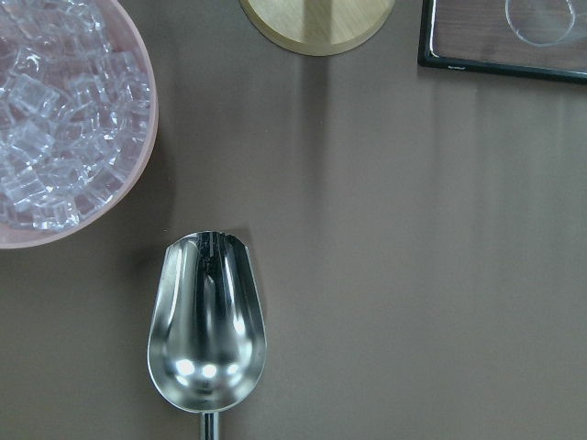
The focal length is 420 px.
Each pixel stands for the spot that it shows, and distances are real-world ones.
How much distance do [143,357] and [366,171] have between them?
26.4 cm

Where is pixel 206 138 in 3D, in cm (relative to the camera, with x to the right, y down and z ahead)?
(-7.9, -7.2, 38.2)

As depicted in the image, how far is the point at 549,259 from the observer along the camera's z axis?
1.321 ft

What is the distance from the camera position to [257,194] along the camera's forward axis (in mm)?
385

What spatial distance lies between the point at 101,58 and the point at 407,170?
274 mm

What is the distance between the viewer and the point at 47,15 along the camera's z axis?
315mm

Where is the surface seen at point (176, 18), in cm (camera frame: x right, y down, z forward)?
(-10.5, -17.8, 37.8)

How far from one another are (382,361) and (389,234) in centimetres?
11.9

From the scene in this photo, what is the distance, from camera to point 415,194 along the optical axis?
0.39m

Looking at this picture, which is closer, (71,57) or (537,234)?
(71,57)

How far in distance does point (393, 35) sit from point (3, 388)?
47.6 cm

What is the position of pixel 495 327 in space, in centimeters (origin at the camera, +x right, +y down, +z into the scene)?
(19.0, 10.3, 40.1)

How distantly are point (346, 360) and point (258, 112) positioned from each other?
243 mm

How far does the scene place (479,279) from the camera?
0.40 metres

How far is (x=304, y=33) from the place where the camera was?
37.6 cm

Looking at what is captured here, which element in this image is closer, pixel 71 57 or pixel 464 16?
pixel 71 57

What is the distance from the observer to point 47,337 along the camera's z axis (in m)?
0.38

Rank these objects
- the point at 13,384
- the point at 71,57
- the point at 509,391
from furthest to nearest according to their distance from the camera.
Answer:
the point at 509,391 > the point at 13,384 > the point at 71,57

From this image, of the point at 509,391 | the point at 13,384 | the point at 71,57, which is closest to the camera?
the point at 71,57

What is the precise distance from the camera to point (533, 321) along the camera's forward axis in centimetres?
40.3

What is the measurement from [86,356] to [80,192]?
16.3cm

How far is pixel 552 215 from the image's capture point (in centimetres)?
40.2
